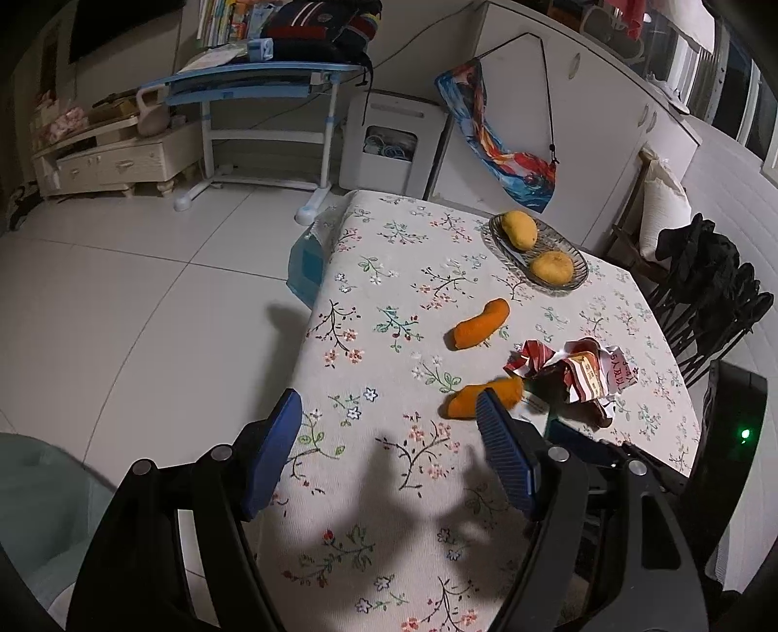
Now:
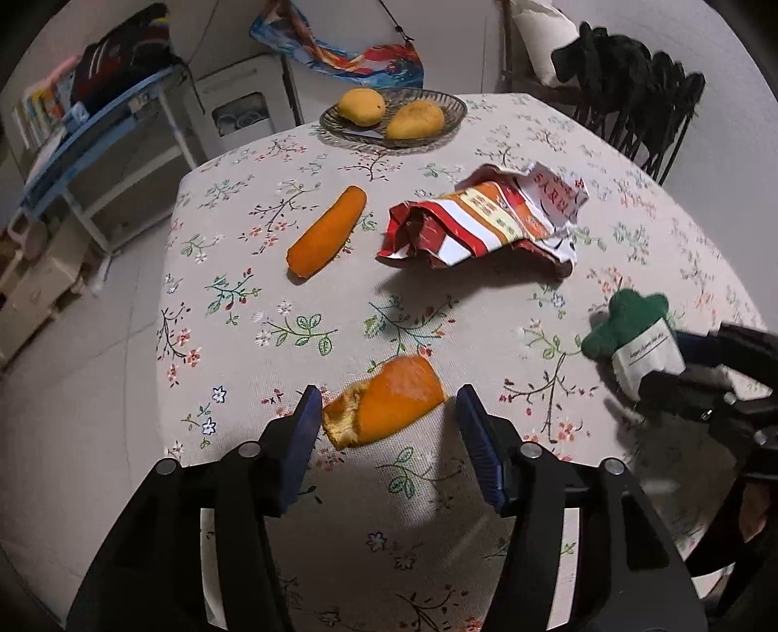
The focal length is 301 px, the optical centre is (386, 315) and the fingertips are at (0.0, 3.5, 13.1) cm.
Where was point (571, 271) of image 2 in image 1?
[609, 425]
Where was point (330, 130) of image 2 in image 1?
[493, 235]
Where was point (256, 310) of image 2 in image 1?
[415, 350]
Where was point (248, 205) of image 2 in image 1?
[421, 262]
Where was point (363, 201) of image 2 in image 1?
[506, 315]
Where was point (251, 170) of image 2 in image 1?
[425, 231]
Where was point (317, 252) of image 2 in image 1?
[474, 337]
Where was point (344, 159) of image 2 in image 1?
[497, 269]
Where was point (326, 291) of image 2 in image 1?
[467, 365]
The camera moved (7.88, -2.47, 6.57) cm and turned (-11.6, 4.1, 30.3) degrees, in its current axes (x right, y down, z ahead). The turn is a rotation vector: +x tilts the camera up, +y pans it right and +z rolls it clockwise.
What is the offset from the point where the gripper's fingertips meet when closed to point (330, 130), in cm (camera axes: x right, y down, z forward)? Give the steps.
Match in image 1: (493, 235)
Lens distortion: too large to triangulate
Depth by eye ≈ 24.0 cm
Right of the camera ≈ -5.3 cm
Down from the camera ≈ -17.5 cm
From the fingertips = (right, down, depth) - fingertips = (-5.3, -17.5, 24.0) - (0.0, 3.5, 13.1) = (-5.3, -21.0, 10.9) cm
If I closed now, would that point be between the fingertips? no
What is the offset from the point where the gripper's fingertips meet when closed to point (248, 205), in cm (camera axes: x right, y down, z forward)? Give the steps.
Match in image 1: (421, 262)
Lens distortion: too large to triangulate
Depth by eye ≈ 21.0 cm
Right of the camera ≈ -11.1 cm
Down from the camera ≈ -8.8 cm
From the fingertips = (right, down, depth) - fingertips = (-11.1, -8.8, 21.0) - (0.0, 3.5, 13.1) = (-11.1, -12.3, 7.9) cm
If I closed now, would that point be between the fingertips? no
